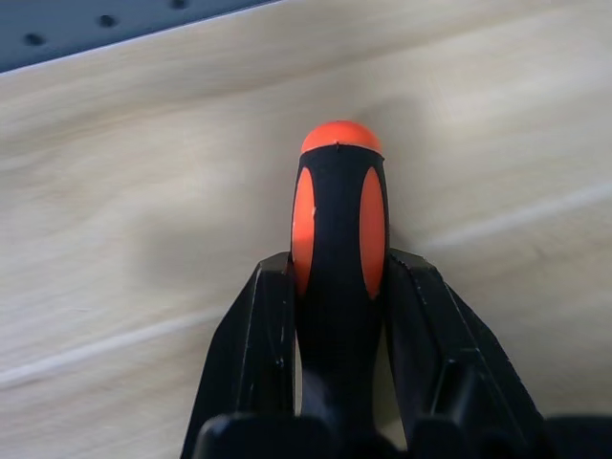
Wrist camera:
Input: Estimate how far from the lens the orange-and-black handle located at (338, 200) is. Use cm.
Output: 9.1 centimetres from the camera.
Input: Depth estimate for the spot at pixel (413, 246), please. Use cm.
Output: I'd say 10.5 centimetres.
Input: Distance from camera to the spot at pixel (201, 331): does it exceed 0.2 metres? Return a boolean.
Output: False
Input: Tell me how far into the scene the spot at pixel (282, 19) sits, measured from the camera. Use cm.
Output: The spot at pixel (282, 19) sits about 13.3 centimetres away.
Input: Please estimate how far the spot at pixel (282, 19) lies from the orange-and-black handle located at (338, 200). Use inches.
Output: That's roughly 3.2 inches.
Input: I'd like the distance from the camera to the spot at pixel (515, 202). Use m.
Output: Maybe 0.112 metres.
